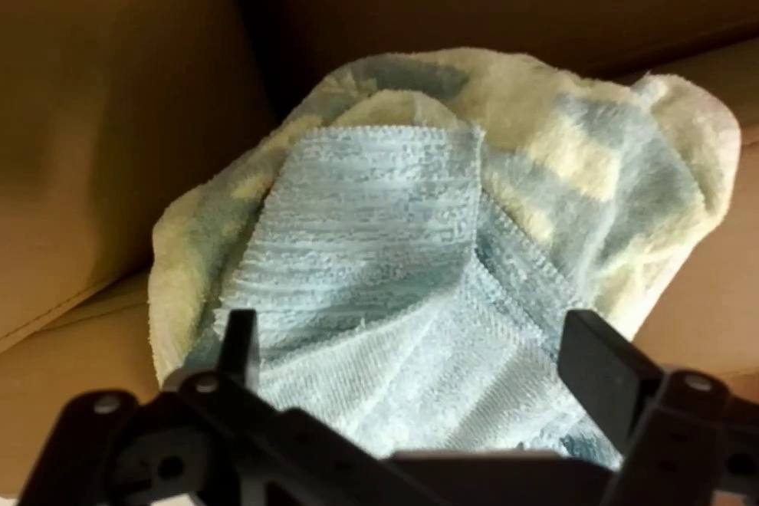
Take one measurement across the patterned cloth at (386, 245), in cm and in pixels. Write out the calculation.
True span ≈ 19.6 cm
Edge pixels: (164, 215), (665, 284)
Apparent span = √((665 − 164)² + (284 − 215)²) = 506 px
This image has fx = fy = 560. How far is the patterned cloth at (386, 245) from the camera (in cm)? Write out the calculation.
Depth = focal length × true span / apparent span = 560 × 19.6 / 506 = 21.7 cm
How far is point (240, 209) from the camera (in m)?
0.223
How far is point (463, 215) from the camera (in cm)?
19.2
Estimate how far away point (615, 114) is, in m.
0.191
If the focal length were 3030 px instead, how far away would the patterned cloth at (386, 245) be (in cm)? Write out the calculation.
Depth = focal length × true span / apparent span = 3030 × 19.6 / 506 = 117.4 cm
